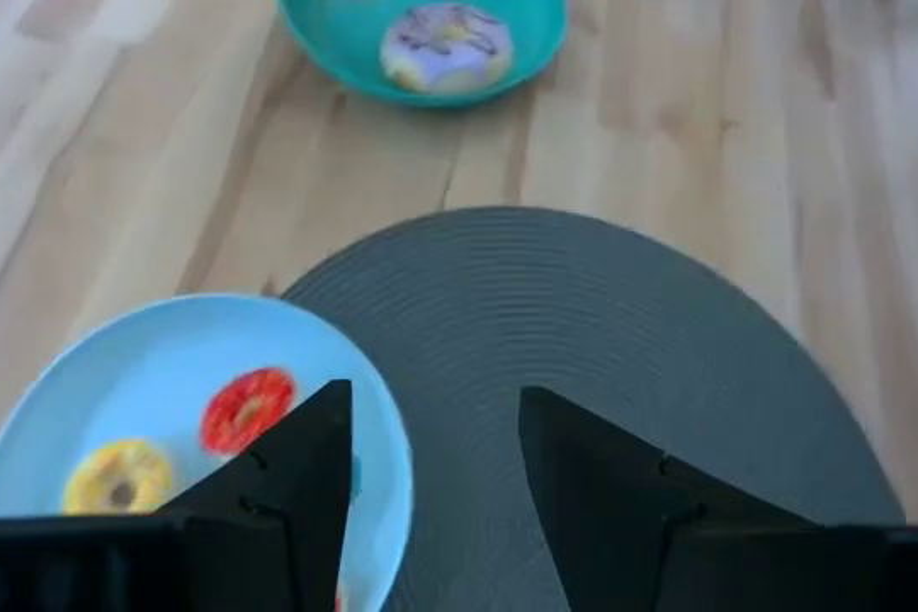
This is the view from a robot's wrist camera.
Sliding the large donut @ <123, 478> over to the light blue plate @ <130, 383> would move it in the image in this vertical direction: up.
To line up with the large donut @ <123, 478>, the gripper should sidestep left.
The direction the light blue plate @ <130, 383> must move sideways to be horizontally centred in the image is right.
